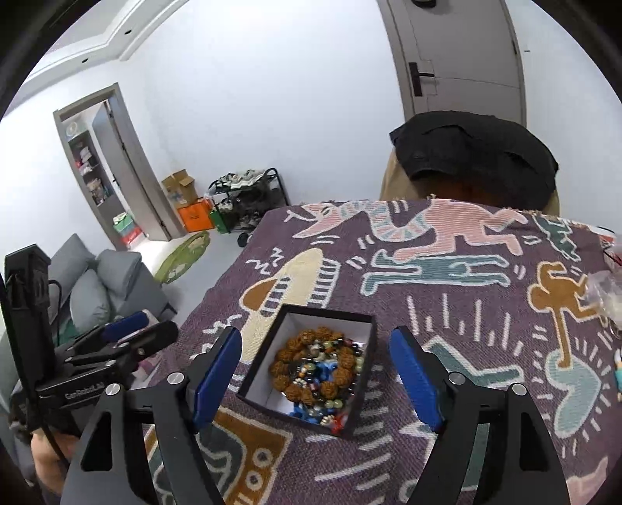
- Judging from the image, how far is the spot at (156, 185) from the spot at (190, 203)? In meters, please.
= 0.49
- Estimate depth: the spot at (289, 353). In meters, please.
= 0.24
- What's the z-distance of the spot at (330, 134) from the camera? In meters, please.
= 1.47
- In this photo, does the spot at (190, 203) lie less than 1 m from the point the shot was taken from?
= no
